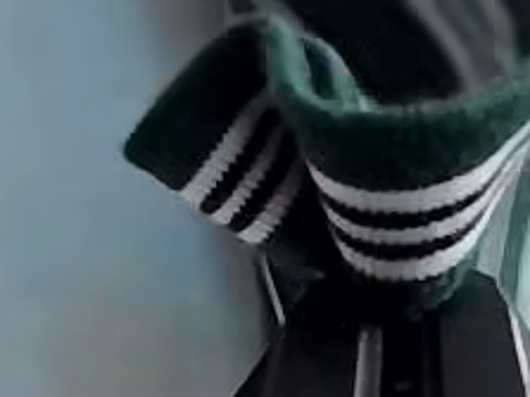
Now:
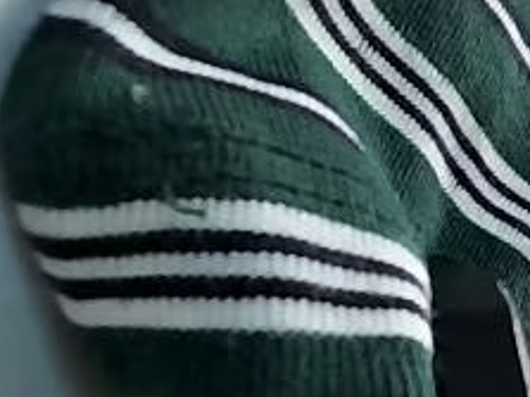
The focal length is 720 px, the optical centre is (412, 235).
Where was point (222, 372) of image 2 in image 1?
moved
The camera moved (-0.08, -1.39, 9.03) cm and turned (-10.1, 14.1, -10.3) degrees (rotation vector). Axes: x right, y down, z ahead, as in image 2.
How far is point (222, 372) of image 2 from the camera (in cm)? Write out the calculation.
In image 1: it moved, so can't triangulate
Depth ≈ 6.1 cm
